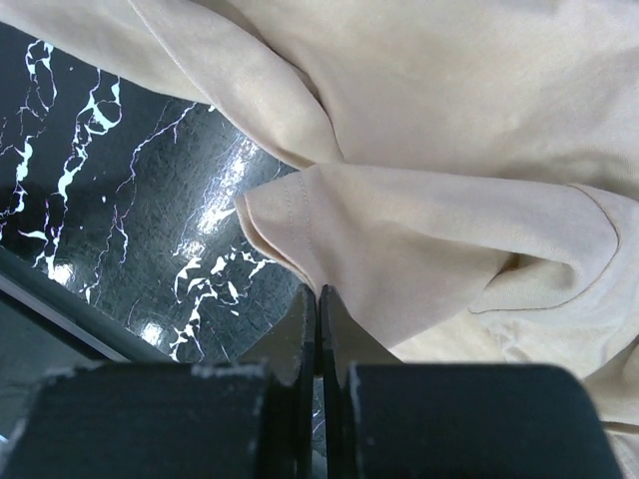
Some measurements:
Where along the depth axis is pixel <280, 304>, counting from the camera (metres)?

0.270 m.

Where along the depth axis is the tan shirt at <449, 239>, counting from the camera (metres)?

0.195 m.

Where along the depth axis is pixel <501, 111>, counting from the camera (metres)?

0.214 m.

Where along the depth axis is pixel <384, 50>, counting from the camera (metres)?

0.214 m.

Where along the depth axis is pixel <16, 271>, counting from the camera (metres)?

0.299 m.

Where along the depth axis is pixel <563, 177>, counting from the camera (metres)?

0.217 m.

